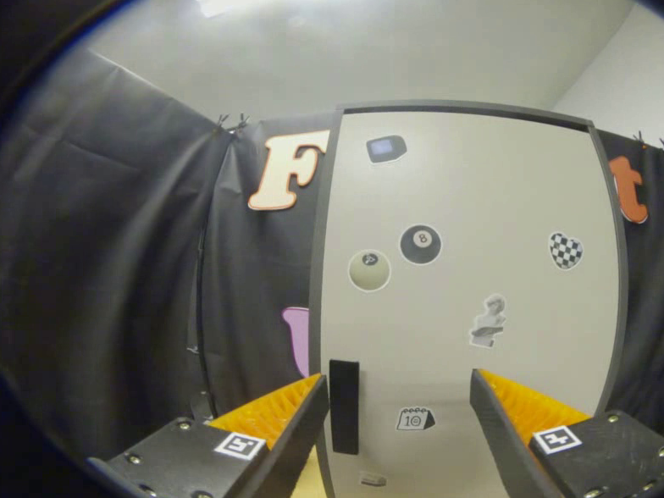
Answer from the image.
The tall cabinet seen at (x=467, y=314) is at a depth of 24 centimetres.
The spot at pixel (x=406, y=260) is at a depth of 27 centimetres.
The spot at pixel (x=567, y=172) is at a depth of 22 centimetres.
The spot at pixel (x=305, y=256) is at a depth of 77 centimetres.
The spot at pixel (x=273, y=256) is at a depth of 81 centimetres.
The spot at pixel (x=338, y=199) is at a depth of 31 centimetres.
